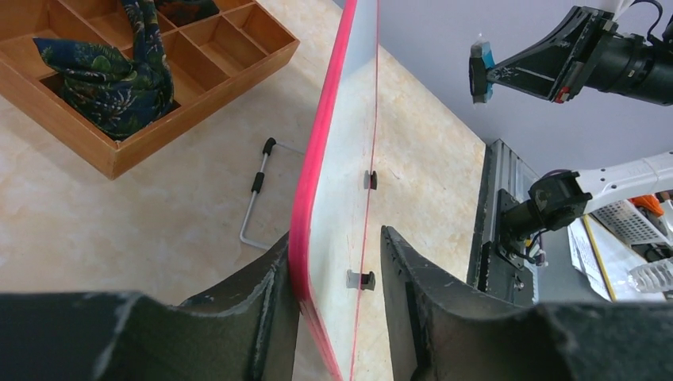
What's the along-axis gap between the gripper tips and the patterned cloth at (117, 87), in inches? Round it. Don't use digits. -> seven inches
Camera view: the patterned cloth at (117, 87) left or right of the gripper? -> left
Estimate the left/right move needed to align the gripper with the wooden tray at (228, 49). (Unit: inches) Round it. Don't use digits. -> seven inches to the left
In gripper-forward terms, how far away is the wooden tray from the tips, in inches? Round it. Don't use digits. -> fifteen inches
